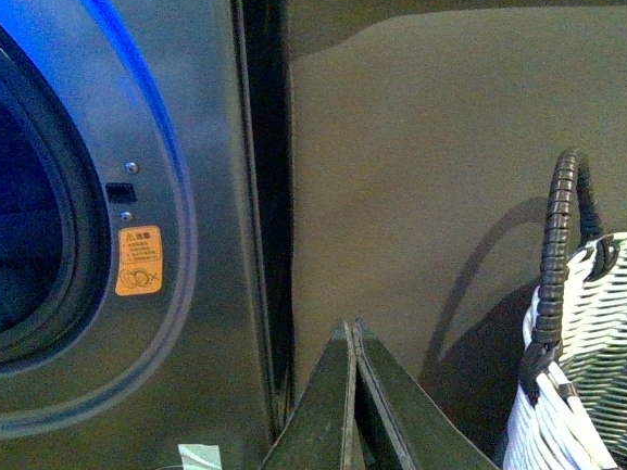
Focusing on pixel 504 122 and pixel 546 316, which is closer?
pixel 546 316

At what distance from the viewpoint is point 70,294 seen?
0.34m

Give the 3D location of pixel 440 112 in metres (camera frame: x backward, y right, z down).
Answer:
(-0.283, 0.083, -0.080)

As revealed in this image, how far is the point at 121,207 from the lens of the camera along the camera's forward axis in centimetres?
30.1

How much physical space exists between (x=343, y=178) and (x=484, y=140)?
0.10m

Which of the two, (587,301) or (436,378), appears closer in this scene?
(587,301)

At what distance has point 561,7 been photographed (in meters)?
0.25

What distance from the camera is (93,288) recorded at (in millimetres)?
341

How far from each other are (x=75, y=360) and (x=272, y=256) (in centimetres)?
20.8

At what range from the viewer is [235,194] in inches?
11.55

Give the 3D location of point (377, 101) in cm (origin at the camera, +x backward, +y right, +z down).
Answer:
(-28.0, 4.1, -8.6)

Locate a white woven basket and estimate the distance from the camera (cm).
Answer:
(596,368), 43.3 cm

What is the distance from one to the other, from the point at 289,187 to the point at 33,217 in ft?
0.64

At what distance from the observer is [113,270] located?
0.33 m

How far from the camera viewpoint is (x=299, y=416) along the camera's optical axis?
6.9cm

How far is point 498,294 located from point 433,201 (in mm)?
113

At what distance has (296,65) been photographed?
271mm

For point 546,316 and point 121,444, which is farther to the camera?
point 546,316
